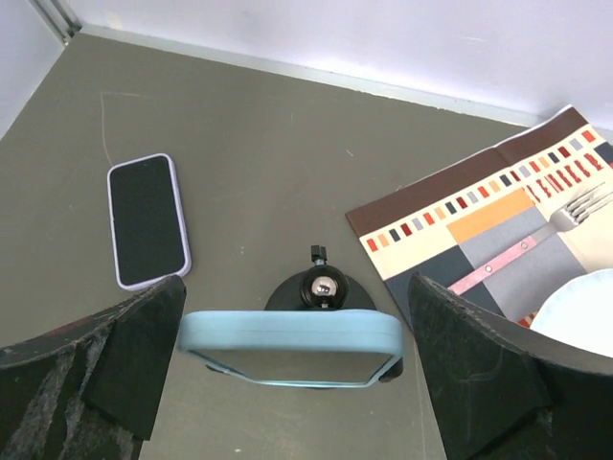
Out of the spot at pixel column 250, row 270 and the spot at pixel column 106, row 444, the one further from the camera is the spot at pixel column 250, row 270.
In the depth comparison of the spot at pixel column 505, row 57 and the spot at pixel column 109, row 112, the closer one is the spot at pixel column 505, row 57.
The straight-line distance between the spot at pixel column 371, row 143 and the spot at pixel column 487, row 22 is 16.6 cm.
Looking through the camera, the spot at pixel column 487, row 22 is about 38.0 cm away.
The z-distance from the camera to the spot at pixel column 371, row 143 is 44.1 cm.
